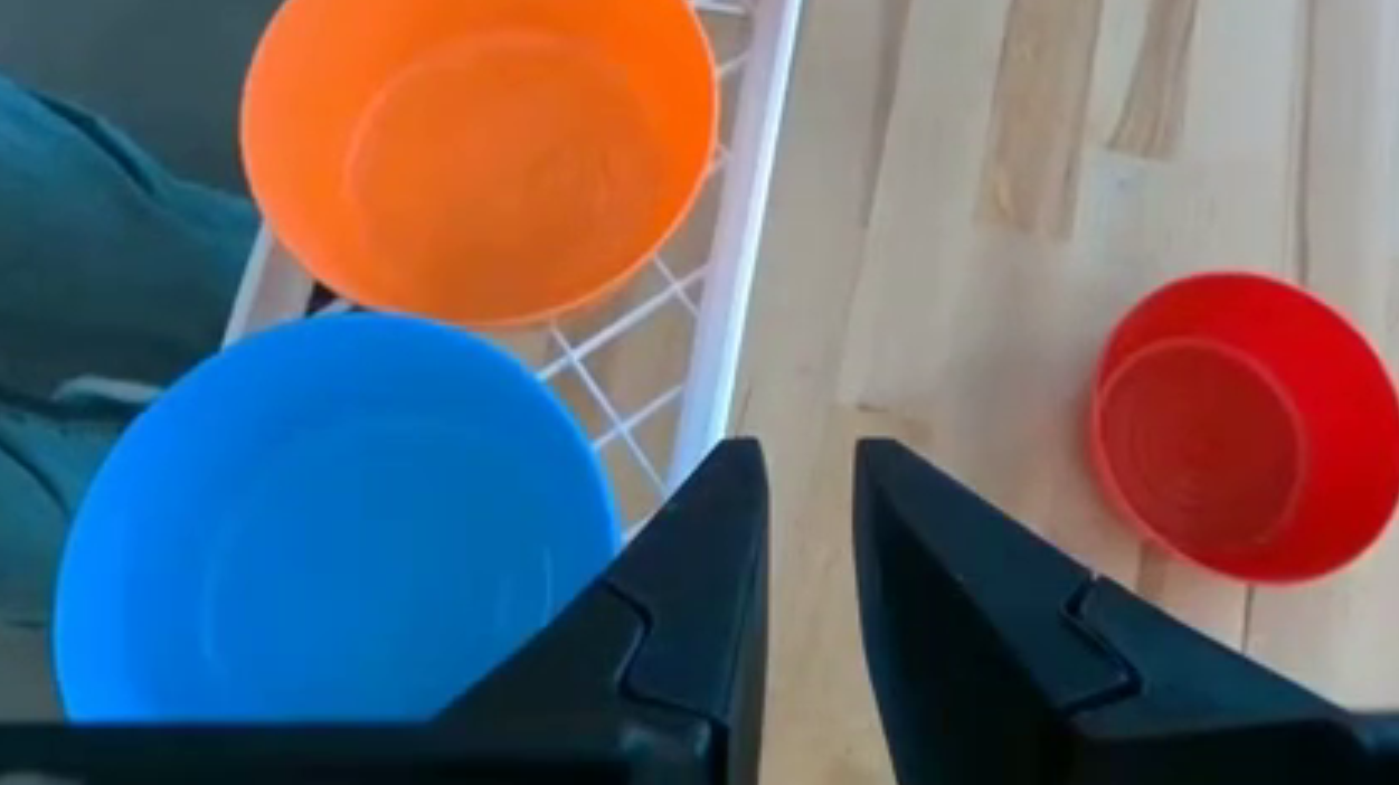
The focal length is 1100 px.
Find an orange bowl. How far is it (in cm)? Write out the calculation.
Position in the image: (478, 88)
Endpoints: (243, 114), (716, 114)
Span in pixels = 716 - 243 = 473 px
True span ≈ 12.4 cm
Depth = focal length × true span / span in pixels = 1100 × 12.4 / 473 = 28.8 cm
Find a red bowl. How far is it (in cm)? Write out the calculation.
Position in the image: (1246, 424)
Endpoints: (1185, 558), (1314, 300)
Span in pixels = √((1314 - 1185)² + (558 - 300)²) = 288 px
True span ≈ 11.3 cm
Depth = focal length × true span / span in pixels = 1100 × 11.3 / 288 = 43.2 cm
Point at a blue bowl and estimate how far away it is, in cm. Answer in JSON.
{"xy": [343, 525], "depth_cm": 27.1}
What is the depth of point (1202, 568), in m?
0.43
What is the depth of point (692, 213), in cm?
47.5
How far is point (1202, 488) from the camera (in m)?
0.44
